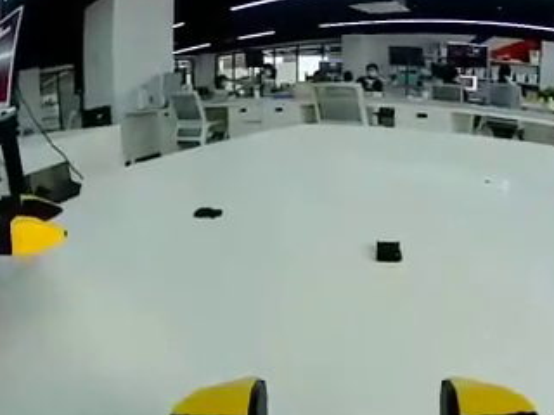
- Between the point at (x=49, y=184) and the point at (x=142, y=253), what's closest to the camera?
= point at (x=142, y=253)
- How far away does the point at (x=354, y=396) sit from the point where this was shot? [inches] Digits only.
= 6.1
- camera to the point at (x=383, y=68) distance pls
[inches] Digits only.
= 192.5
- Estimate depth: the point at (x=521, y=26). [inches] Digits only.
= 148.3
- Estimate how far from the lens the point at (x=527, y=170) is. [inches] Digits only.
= 22.4
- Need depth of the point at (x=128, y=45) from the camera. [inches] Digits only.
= 168.3
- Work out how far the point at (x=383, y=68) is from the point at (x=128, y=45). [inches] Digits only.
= 140.7
